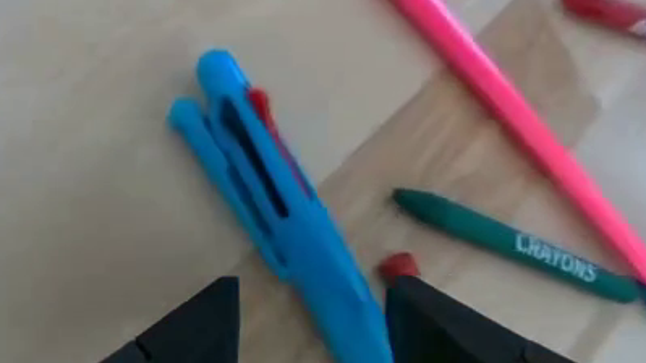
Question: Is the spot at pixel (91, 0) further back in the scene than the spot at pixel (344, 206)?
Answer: No.

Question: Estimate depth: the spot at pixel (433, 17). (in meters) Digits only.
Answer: 0.136

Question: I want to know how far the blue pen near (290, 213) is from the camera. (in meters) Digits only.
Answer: 0.109

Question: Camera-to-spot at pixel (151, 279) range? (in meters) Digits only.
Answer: 0.105

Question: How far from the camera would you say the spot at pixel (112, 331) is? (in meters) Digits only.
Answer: 0.101

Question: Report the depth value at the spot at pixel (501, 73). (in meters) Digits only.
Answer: 0.145

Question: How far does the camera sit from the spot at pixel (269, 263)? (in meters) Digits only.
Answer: 0.114

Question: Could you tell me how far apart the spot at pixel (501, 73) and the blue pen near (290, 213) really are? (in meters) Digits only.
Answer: 0.073

